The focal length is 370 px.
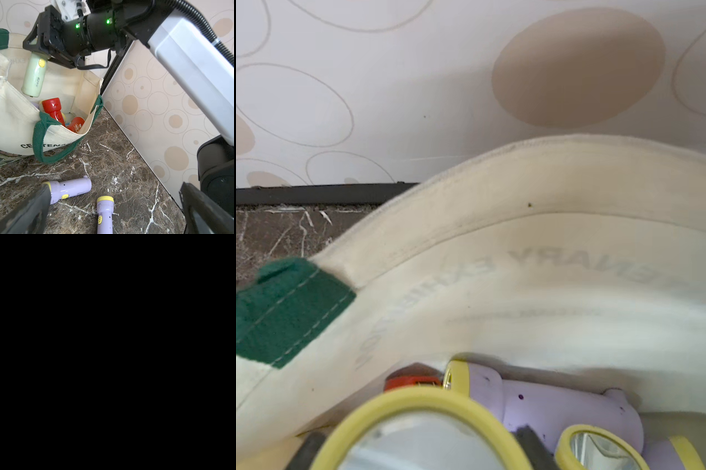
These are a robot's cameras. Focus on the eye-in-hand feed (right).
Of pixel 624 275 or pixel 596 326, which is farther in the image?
pixel 596 326

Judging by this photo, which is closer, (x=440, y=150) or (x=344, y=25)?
(x=344, y=25)

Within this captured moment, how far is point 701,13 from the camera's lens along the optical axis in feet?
0.699

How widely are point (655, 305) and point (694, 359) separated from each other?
59mm

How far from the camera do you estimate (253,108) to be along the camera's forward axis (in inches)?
11.84

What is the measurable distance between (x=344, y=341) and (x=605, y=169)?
0.391 ft

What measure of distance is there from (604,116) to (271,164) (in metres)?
0.330

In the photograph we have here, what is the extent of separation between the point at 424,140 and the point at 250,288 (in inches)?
9.62

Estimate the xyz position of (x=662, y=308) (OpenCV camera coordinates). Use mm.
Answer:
(80, 30, 174)

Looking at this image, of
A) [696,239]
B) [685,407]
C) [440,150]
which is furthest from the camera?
[440,150]

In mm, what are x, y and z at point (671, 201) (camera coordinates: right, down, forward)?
(57, -9, 118)

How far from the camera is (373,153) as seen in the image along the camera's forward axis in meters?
0.353

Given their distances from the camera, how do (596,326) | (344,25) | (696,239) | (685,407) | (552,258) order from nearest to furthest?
(696,239) → (552,258) → (596,326) → (344,25) → (685,407)

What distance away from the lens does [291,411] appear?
16.6 cm

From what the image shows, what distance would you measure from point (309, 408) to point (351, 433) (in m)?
0.123

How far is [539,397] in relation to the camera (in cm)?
23.3

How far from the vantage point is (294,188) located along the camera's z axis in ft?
1.369

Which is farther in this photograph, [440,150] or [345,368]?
[440,150]

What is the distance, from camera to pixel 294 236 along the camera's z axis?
376 mm

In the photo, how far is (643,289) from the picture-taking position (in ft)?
0.538

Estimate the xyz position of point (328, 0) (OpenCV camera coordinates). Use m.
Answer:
(-0.083, -0.126, 0.207)

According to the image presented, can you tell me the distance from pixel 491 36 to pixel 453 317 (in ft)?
0.511

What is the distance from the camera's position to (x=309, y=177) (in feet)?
1.322
